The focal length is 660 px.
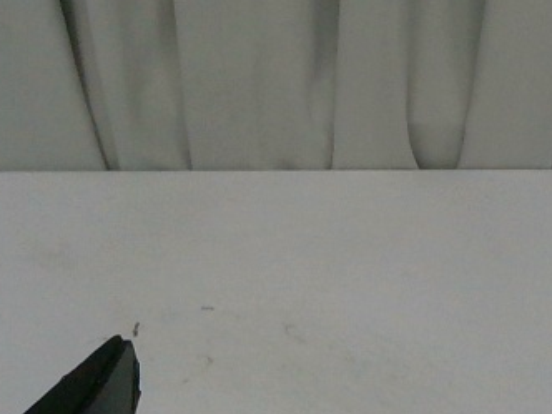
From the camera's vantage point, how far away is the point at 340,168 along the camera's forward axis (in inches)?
25.03

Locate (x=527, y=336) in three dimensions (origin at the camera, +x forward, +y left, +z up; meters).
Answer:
(0.474, -0.184, -0.095)

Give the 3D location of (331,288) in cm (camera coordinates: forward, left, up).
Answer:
(53.5, -4.5, -6.5)

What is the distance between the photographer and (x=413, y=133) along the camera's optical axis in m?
0.607

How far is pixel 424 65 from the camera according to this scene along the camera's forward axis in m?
0.569

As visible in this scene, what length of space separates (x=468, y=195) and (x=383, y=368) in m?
0.256

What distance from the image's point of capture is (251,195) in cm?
66.9

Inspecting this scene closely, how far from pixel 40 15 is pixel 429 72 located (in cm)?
33.4

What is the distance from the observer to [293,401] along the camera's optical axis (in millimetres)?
435

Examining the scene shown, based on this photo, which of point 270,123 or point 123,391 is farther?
point 270,123

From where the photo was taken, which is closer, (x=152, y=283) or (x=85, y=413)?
(x=85, y=413)

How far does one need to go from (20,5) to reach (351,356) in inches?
15.29

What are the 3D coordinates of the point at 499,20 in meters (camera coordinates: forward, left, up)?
(0.523, -0.182, 0.152)

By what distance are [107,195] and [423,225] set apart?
0.316 metres

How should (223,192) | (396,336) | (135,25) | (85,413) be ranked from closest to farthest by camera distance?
(85,413)
(396,336)
(135,25)
(223,192)

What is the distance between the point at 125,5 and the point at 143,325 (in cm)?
26.1

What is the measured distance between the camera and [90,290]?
548 millimetres

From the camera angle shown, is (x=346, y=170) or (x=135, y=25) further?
(x=346, y=170)

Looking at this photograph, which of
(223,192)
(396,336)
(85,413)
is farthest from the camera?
(223,192)

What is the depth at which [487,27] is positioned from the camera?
0.532 m

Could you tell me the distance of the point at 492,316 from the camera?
49.6 cm

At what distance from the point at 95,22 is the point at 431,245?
0.343 metres

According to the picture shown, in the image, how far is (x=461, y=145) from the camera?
2.004ft
